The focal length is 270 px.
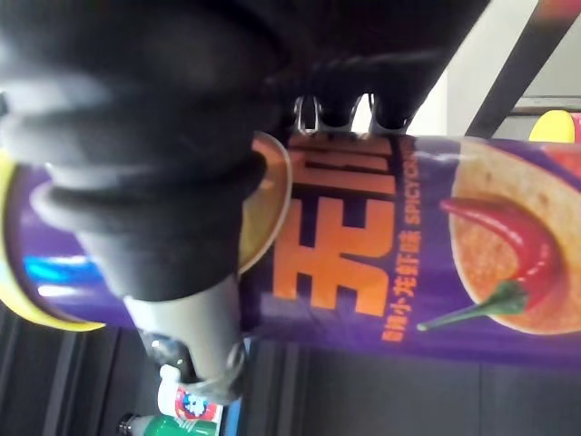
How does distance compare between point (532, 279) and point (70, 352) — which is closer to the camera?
point (532, 279)

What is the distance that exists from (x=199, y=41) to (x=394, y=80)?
59 mm

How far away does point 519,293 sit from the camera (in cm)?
7.7

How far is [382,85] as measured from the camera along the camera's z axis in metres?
0.080

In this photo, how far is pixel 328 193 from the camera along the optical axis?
0.274 feet

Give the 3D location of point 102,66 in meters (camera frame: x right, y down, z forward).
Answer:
(-0.025, -0.022, 0.037)

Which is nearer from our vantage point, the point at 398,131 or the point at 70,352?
the point at 398,131

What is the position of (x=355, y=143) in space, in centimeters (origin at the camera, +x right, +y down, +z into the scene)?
(2.5, -2.9, 9.5)

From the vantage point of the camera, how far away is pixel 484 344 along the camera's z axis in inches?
3.17

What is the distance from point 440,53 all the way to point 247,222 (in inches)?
2.54

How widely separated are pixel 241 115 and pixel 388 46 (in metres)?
0.041

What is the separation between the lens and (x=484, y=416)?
1.297ft

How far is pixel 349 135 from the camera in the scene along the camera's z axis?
98mm

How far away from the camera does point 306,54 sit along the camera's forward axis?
58mm

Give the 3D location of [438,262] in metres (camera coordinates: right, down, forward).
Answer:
(0.044, 0.010, 0.078)

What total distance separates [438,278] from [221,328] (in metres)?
0.062

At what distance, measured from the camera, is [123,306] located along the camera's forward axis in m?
0.088

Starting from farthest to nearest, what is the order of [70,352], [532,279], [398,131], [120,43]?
[70,352] → [398,131] → [532,279] → [120,43]

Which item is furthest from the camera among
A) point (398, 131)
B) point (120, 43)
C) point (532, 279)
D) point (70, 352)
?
point (70, 352)

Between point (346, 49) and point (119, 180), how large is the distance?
5.8 cm

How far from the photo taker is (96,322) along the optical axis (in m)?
0.096

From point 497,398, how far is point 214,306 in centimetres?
51.7

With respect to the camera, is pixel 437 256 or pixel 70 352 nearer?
pixel 437 256
